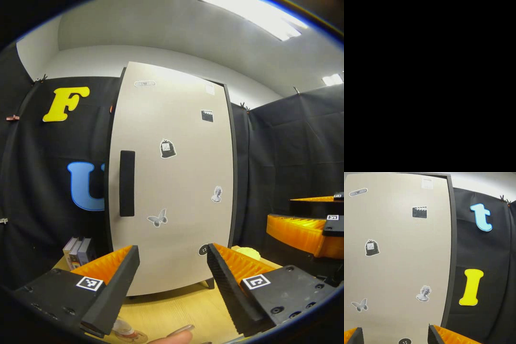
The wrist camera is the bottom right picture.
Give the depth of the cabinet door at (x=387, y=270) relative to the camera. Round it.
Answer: 30cm
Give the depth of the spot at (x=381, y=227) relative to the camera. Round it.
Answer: 31cm
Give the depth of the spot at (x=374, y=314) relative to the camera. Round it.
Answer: 28cm
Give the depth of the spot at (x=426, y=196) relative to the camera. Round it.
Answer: 35cm
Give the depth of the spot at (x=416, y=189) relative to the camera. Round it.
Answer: 35cm
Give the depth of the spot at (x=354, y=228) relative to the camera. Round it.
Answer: 30cm
